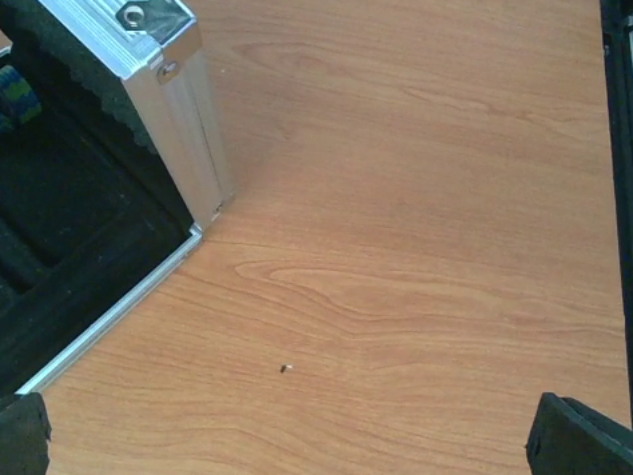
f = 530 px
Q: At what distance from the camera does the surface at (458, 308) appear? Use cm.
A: About 41.1 centimetres from the camera.
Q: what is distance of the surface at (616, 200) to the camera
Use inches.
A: It's about 19.4 inches away.
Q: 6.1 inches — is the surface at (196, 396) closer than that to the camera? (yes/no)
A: no
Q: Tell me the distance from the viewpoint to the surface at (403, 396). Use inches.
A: Roughly 15.0 inches from the viewpoint.
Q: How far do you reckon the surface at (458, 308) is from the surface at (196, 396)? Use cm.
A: 20.7 centimetres
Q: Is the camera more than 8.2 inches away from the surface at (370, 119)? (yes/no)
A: yes
